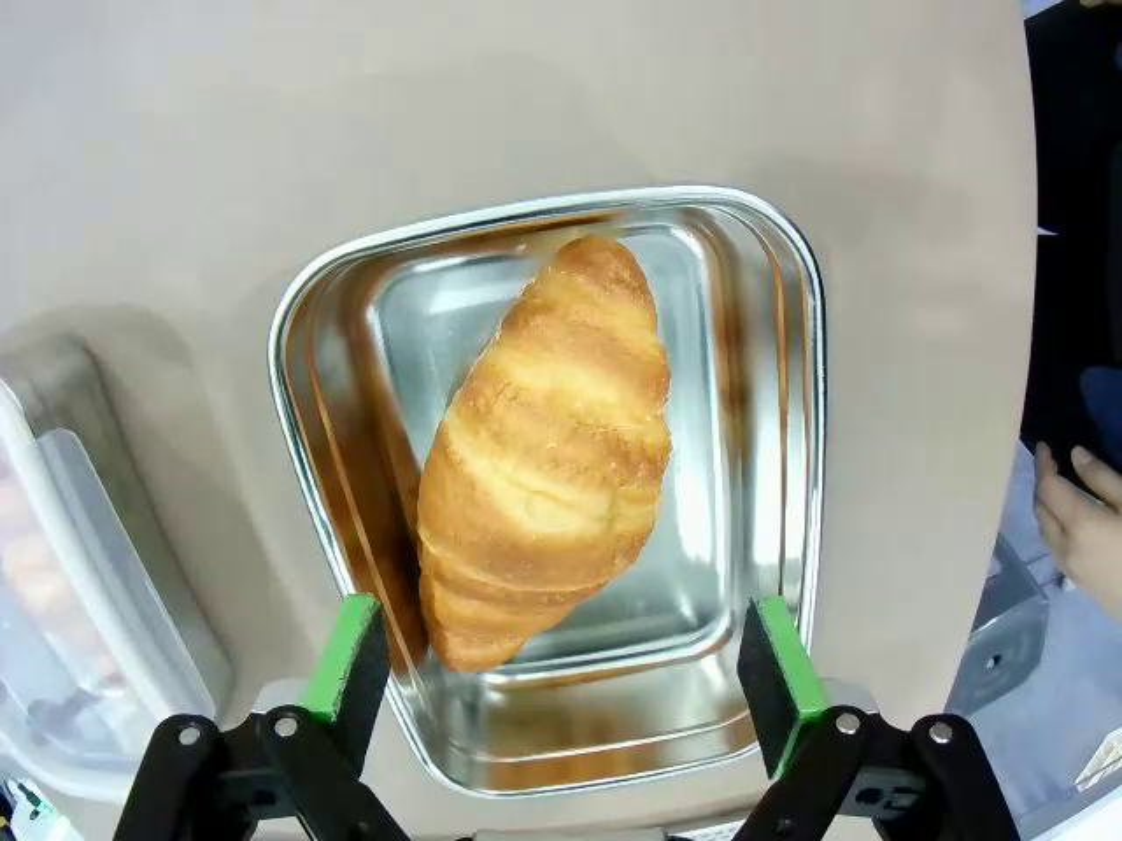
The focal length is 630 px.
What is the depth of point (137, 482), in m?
0.20
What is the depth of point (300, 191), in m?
0.17
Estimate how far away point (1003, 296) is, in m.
0.19
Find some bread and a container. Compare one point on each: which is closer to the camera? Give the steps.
Bread: pixel (551, 447), depth: about 15.5 cm
Container: pixel (624, 692), depth: about 22.7 cm
Compare the depths: 15.5 < 22.7
Closer: bread
